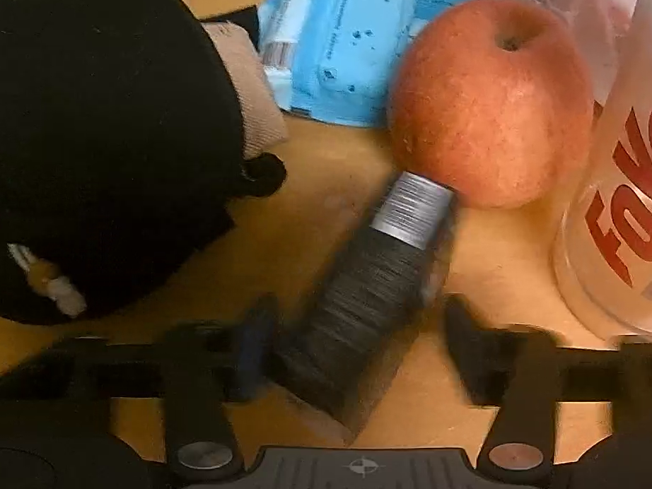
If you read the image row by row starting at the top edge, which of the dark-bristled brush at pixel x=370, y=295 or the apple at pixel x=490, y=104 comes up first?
the apple
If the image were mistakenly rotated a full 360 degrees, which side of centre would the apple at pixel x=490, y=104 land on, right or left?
right
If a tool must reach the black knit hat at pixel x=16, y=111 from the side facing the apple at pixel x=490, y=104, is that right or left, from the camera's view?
right
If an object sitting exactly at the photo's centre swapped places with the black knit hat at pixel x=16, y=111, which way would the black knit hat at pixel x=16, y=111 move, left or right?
right
